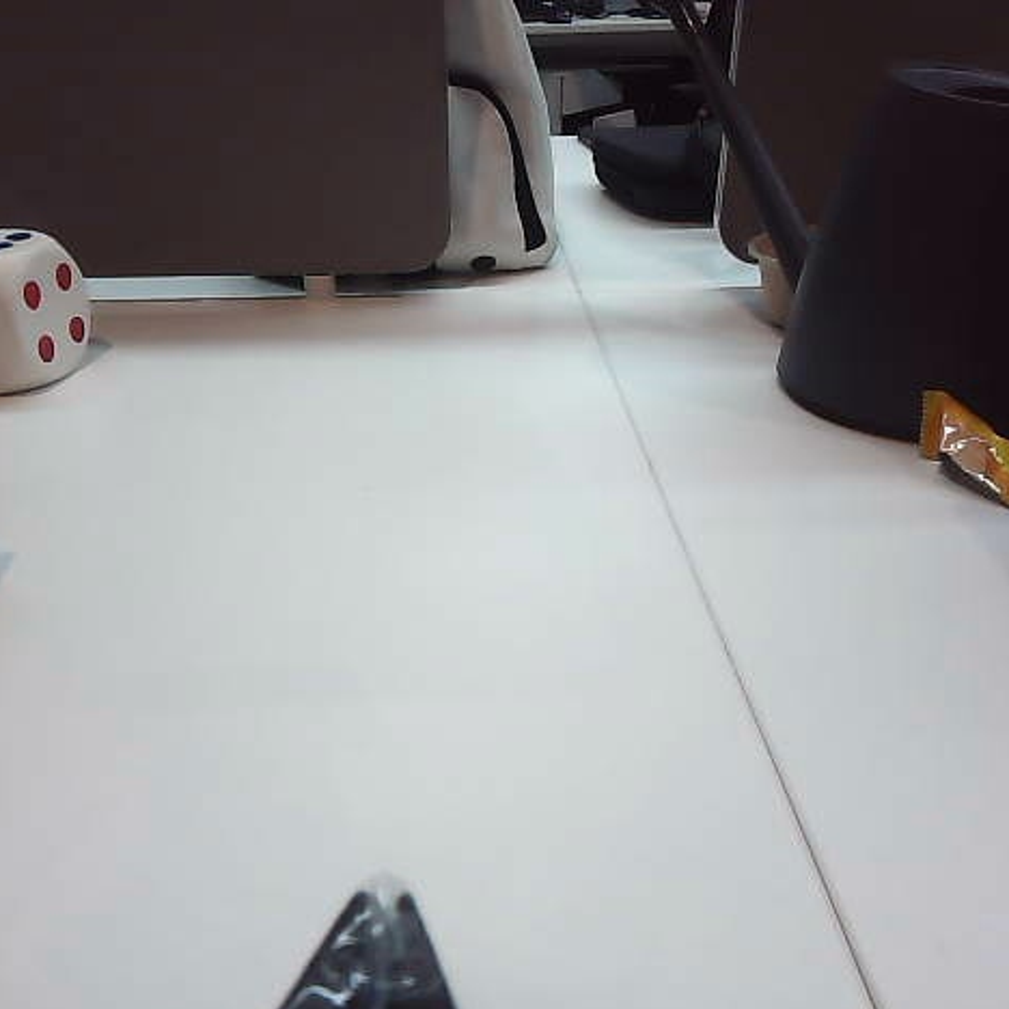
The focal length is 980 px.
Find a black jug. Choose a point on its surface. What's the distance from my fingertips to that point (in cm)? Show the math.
Where the fingertips would meet: at (382, 896), depth ≈ 9.6 cm
Black jug: at (936, 238), depth ≈ 48.6 cm
Ahead = object depth − fingertip depth = 48.6 − 9.6 = 39.0 cm
Right of the fingertips ≈ 23.7 cm
Down from the fingertips ≈ -17.3 cm
Total distance = √(ahead² + right² + down²) = √(39.0² + 23.7² + (-17.3)²) = 48.8 cm
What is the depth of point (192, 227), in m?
0.724
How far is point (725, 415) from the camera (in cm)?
55.8
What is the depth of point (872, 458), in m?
0.509
